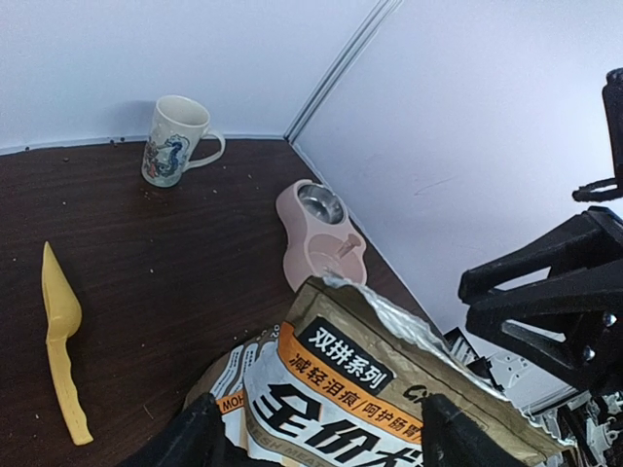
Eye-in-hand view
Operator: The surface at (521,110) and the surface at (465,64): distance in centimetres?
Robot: 16.1 cm
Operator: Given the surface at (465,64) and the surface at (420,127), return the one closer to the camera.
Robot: The surface at (465,64)
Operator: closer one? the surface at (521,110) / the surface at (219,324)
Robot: The surface at (219,324)
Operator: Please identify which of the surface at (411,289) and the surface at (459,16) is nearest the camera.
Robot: The surface at (459,16)
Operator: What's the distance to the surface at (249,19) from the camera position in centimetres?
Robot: 52.2 cm
